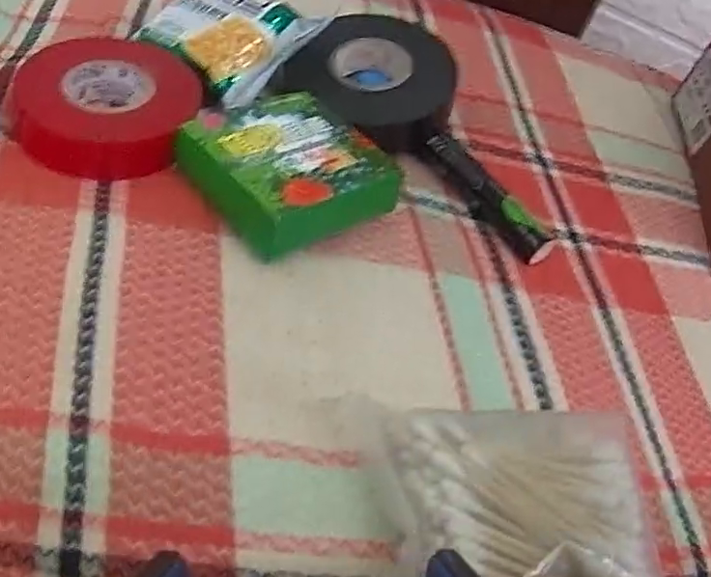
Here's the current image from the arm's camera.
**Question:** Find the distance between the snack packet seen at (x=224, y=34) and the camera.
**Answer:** About 28.8 centimetres.

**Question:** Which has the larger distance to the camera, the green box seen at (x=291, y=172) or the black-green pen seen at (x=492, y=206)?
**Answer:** The black-green pen.

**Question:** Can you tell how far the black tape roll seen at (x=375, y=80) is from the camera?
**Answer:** About 30.6 centimetres.

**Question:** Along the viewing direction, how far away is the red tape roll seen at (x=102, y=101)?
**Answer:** About 25.2 centimetres.

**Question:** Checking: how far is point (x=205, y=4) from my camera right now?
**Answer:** About 29.7 centimetres.

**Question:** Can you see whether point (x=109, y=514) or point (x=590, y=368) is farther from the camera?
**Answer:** Point (x=590, y=368).

